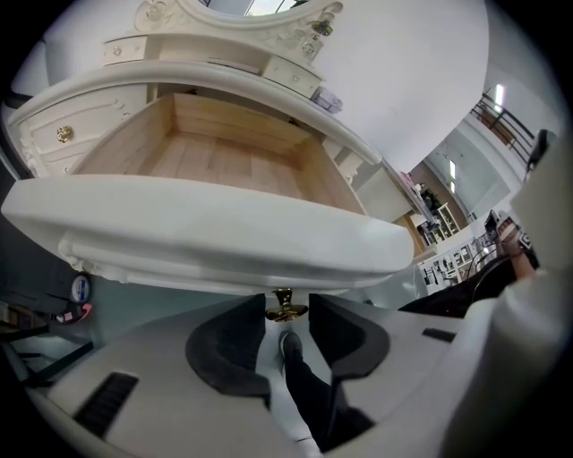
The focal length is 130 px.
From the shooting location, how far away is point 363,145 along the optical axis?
232mm

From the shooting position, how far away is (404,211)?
608 mm

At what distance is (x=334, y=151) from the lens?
0.297 meters

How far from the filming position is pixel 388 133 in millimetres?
643

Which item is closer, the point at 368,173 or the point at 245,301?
the point at 245,301

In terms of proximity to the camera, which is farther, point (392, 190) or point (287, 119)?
point (392, 190)

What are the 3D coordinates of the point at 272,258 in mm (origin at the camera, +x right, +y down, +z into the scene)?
(-7, 13, 62)

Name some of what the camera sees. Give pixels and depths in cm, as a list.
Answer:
- brass knob (286, 312): 8.9 cm

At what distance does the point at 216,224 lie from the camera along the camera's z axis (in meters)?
0.057

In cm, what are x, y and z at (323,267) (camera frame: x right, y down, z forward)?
(2.1, 2.2, 7.3)

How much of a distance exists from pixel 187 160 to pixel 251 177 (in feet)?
0.360

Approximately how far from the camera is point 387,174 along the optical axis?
24.55 inches

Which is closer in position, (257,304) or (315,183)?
(257,304)

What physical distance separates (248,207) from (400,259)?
11.8cm

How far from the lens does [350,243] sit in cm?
7.8

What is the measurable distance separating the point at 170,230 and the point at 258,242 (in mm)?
40

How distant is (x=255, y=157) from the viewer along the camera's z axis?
0.810 feet

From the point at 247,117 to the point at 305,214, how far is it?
259mm
